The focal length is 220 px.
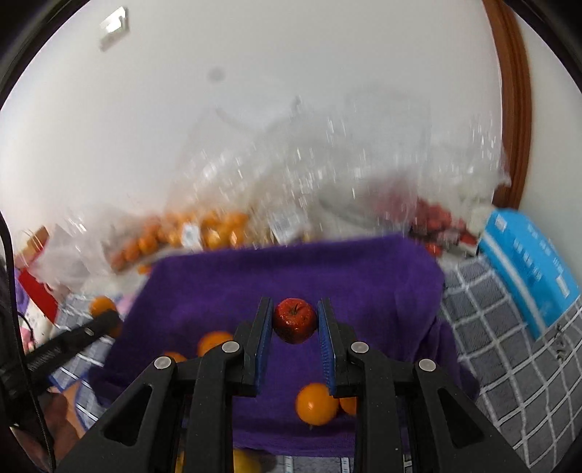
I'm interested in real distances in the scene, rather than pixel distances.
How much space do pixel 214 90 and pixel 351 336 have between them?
39.3 centimetres

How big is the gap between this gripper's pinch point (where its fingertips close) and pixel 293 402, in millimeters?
91

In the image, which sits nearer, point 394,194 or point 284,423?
point 284,423

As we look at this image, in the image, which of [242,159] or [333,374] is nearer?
[333,374]

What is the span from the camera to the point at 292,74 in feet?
0.906

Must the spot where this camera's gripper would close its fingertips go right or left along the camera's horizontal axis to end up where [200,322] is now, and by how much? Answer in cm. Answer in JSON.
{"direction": "left", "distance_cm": 10.7}

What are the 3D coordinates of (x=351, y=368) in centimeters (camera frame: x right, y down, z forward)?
(2.0, 4.4, 7.1)

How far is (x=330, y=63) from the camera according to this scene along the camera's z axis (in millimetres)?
262

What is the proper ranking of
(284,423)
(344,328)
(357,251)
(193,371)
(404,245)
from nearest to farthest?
(193,371) < (344,328) < (284,423) < (404,245) < (357,251)

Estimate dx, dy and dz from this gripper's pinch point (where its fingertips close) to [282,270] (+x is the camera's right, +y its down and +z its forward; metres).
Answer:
(-0.016, -0.009, 0.138)

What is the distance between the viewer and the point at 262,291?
0.252 meters

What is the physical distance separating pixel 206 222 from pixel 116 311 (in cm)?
20.5

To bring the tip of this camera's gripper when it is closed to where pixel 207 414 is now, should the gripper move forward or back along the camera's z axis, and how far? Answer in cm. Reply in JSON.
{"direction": "back", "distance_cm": 8.4}

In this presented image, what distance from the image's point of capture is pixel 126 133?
317 mm

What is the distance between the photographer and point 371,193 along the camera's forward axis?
238 mm

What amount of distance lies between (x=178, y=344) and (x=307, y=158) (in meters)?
0.261

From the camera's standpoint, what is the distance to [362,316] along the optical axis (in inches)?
8.08

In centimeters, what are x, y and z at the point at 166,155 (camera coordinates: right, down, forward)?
(-24.7, -17.7, 35.5)

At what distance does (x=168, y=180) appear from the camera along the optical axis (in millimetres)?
384

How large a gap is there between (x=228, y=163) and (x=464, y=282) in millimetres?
354

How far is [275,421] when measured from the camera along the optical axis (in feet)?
0.452

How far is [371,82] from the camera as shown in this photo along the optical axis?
27.5cm

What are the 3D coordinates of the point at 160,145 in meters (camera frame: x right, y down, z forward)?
(-0.257, -0.196, 0.342)

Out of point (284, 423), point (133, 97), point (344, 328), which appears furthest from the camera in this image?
point (133, 97)

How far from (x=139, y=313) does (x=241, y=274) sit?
0.467 feet

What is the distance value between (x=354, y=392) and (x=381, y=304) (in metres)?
0.161

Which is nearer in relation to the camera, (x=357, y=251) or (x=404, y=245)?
(x=404, y=245)
